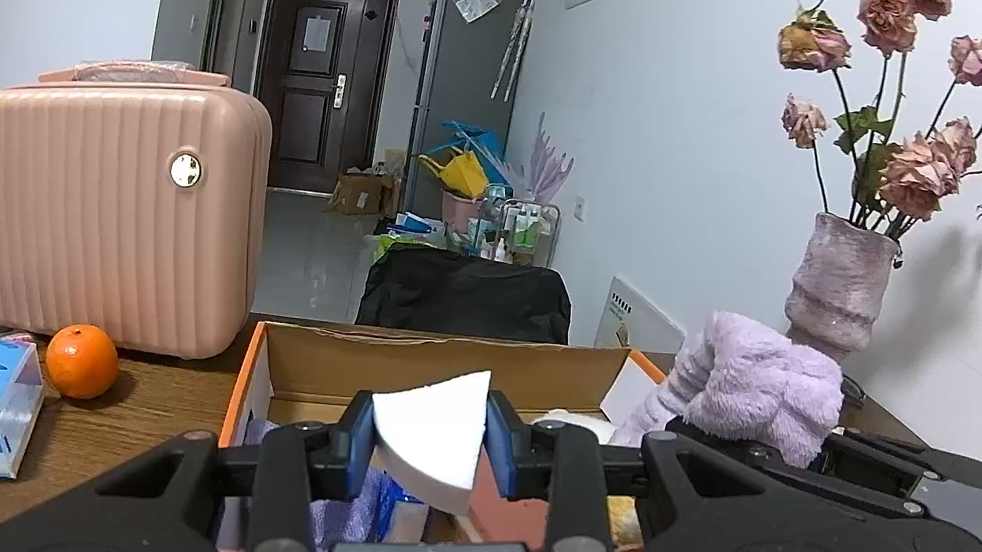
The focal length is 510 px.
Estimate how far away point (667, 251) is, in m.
1.269
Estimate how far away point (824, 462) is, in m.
0.147
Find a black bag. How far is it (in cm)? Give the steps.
Position in the image: (421, 287)
Opposite edges: (367, 282), (570, 304)
Span in pixels = √((570 − 367)² + (304 − 282)²) = 204 px
Actual span ≈ 49.1 cm
Distance from the camera = focal length × actual span ÷ span in pixels = 510 × 49.1 ÷ 204 = 122.8 cm
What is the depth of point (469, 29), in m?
2.691
